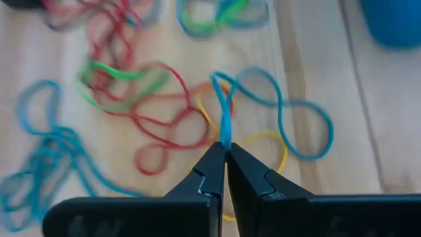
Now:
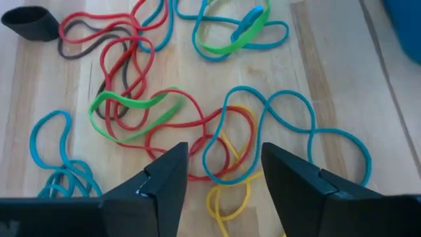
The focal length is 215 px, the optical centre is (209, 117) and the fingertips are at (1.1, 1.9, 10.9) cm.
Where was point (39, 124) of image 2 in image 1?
[27, 92]
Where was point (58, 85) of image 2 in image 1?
[46, 55]
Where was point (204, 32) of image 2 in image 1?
[191, 8]
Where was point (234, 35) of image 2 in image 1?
[218, 12]
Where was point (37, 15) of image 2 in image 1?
out of view
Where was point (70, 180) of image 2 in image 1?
[59, 145]
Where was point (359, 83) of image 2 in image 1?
[328, 61]
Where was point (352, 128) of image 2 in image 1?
[319, 100]
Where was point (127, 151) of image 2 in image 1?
[113, 118]
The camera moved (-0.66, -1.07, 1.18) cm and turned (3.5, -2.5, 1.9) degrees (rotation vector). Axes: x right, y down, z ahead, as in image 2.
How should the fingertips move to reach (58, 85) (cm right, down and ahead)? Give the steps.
Same point in image 1: (46, 55)
Lens distortion: small
With the camera's turn undone = (46, 55) rotated by (-3.5, 2.5, -1.9) degrees = (61, 76)
Disparity in y = 76 - 85 = -9 px, too small to triangulate
Depth ≈ 18.5 cm
Right of the camera = (x - centre x) · depth / focal length = (58 - 209) · 18.5 / 215 = -13.0 cm
Down from the camera = (y - centre y) · depth / focal length = (85 - 117) · 18.5 / 215 = -2.8 cm
Offset = (right, down, depth) - fingertips = (-13.0, -2.8, 18.5) - (1.1, 1.9, 10.9) = (-14.1, -4.7, 7.6) cm
If I closed now, would that point be between the fingertips? no
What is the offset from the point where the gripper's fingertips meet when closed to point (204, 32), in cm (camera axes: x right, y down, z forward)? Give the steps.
Same point in image 1: (191, 8)
Lens distortion: small
With the camera's turn undone = (191, 8) rotated by (-3.5, 2.5, -1.9) degrees = (198, 25)
Disparity in y = 25 - 32 = -7 px, too small to triangulate
Depth ≈ 16.4 cm
Right of the camera = (x - centre x) · depth / focal length = (204 - 209) · 16.4 / 215 = -0.4 cm
Down from the camera = (y - centre y) · depth / focal length = (32 - 117) · 16.4 / 215 = -6.5 cm
Offset = (right, down, depth) - fingertips = (-0.4, -6.5, 16.4) - (1.1, 1.9, 10.9) = (-1.5, -8.4, 5.5) cm
If I closed now, would that point be between the fingertips? no
